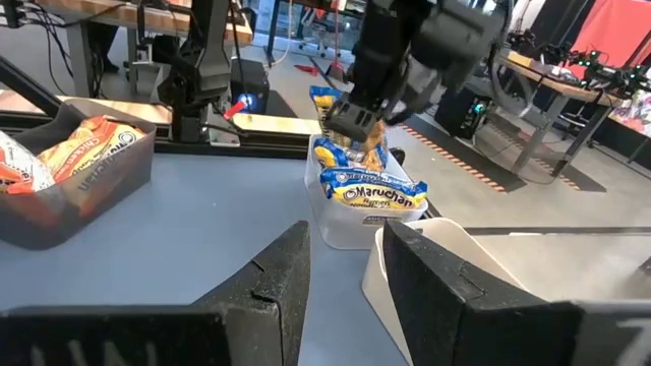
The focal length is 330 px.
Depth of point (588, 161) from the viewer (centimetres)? Roughly 353.6 cm from the viewpoint.
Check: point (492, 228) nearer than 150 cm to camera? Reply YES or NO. NO
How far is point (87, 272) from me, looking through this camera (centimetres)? Somewhere near 33.7 cm.
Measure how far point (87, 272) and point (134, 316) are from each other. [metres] The distance is about 0.383 m.
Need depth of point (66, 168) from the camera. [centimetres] Approximately 38.5 cm.
